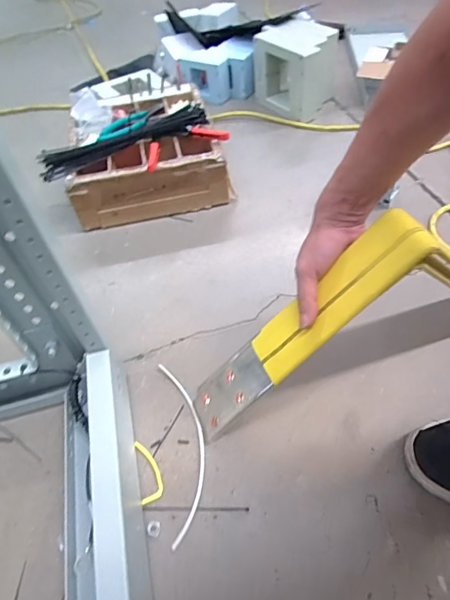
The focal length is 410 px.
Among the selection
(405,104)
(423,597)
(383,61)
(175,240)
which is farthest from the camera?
(383,61)

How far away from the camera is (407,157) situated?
360 mm

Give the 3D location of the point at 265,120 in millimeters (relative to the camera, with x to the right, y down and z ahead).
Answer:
(100, -445, 1028)

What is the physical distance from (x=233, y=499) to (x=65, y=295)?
0.938ft

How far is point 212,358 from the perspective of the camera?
57.8 cm

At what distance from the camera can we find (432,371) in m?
0.54

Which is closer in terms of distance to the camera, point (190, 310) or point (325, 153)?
point (190, 310)

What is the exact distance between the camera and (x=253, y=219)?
0.78m

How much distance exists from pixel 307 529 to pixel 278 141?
81.9 cm

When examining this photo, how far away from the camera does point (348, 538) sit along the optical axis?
429mm

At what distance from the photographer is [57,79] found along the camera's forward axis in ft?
4.50

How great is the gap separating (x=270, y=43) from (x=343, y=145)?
0.955ft

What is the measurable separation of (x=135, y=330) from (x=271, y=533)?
0.33 meters

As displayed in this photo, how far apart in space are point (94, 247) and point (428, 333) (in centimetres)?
57.3

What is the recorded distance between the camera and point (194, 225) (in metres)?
0.78

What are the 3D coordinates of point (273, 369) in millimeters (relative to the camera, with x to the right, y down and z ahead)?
(52, 74, 441)

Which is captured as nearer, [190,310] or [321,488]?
[321,488]

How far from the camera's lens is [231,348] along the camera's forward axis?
587 mm

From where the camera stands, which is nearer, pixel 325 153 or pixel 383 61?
pixel 325 153

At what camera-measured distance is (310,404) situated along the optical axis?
20.68 inches

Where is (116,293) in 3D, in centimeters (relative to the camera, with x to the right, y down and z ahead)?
(-17.9, -1.1, 68.3)

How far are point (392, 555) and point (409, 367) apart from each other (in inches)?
8.91

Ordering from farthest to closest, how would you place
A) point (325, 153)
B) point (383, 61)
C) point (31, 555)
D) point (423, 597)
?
point (383, 61) → point (325, 153) → point (31, 555) → point (423, 597)
